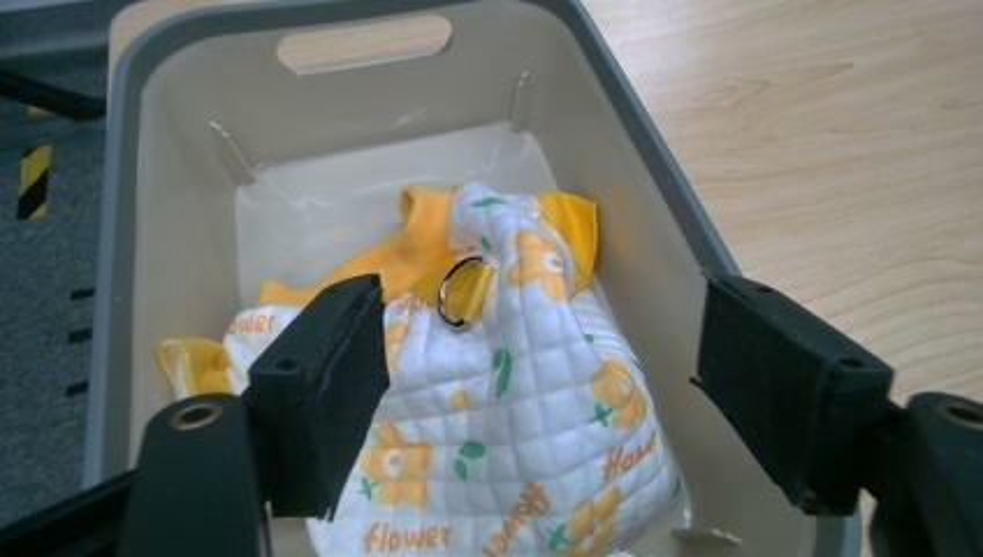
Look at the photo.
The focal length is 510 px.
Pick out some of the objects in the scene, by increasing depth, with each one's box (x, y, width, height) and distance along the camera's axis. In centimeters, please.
- white floral quilted cloth: [308, 183, 369, 374]; 14.3 cm
- gray plastic bin: [86, 0, 774, 557]; 26.2 cm

